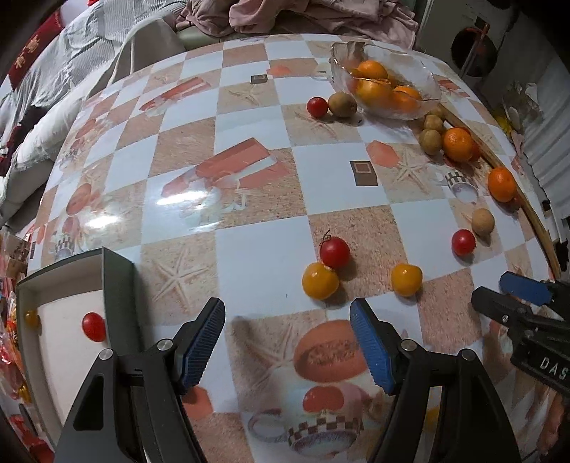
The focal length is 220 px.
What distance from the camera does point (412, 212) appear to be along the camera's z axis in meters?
0.153

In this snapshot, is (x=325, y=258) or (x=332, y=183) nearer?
(x=325, y=258)

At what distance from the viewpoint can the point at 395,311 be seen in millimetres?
130

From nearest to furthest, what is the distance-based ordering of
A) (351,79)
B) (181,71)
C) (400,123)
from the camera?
(351,79) < (400,123) < (181,71)

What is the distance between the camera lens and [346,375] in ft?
0.388

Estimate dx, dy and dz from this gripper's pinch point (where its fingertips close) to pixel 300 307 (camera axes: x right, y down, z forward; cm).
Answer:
(0.8, 0.6, 0.2)

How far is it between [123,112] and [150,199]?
0.202 m

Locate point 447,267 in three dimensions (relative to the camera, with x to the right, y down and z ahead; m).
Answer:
(0.125, 0.019, 0.139)

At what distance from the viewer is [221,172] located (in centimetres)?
16.5

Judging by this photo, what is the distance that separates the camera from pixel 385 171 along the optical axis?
16.4 centimetres

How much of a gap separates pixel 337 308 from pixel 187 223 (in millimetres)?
121

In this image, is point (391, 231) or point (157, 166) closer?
point (391, 231)

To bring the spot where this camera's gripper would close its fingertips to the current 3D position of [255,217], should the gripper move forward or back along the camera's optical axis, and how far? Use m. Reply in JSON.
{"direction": "forward", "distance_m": 0.022}

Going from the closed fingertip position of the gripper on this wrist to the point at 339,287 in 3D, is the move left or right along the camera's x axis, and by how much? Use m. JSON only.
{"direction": "right", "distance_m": 0.034}

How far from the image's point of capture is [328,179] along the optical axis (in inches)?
6.35

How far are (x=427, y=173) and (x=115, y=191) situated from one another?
0.978ft

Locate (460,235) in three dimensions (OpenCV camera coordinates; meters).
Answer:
(0.133, -0.006, 0.130)

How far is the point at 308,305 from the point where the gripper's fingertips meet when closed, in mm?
14

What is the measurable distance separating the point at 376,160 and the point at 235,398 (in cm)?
21.0

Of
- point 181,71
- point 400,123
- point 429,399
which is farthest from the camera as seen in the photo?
point 181,71

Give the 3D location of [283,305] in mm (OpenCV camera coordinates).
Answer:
(-3, 39, 134)

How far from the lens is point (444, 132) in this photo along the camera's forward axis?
0.161 metres

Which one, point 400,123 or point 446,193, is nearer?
point 446,193

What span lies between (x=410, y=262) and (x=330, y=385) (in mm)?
101

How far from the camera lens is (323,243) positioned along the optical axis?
5.15 inches

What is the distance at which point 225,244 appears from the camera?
0.480ft

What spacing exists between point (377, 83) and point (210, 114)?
171 millimetres
